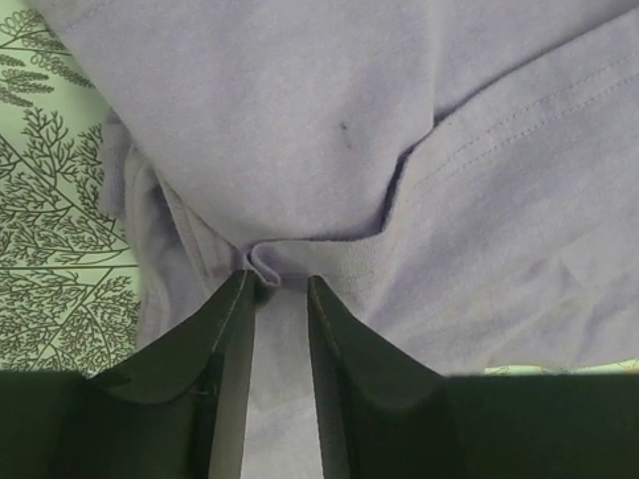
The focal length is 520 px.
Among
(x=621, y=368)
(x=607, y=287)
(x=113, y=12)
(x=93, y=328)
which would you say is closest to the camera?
(x=113, y=12)

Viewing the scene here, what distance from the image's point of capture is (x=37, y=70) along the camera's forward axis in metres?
0.133

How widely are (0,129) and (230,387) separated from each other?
0.104 meters

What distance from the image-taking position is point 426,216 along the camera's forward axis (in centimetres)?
16.6

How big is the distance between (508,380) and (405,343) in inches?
6.58

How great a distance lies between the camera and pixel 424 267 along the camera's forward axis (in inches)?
6.76

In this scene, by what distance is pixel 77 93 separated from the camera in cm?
13.9

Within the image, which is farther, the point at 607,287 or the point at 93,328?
the point at 607,287

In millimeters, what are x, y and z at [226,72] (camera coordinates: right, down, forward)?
(-24, -43, 132)

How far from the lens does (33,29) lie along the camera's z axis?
0.420 ft

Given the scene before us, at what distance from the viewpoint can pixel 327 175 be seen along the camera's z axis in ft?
0.479

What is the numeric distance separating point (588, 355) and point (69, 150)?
243 millimetres

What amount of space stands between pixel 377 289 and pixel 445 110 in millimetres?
58

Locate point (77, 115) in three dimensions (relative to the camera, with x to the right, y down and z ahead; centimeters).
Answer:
(-6.9, -3.5, 14.2)

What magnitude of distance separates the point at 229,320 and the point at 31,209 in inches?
3.43

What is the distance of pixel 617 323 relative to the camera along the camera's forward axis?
257 mm

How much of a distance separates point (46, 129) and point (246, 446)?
0.134m

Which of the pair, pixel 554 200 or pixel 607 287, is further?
pixel 607 287

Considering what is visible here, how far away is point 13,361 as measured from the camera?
173mm

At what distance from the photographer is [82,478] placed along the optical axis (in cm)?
3.4

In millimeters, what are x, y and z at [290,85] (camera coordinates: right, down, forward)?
(-8, -41, 136)

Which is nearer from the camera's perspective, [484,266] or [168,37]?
[168,37]

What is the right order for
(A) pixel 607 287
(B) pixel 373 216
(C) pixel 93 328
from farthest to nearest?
(A) pixel 607 287 > (C) pixel 93 328 > (B) pixel 373 216
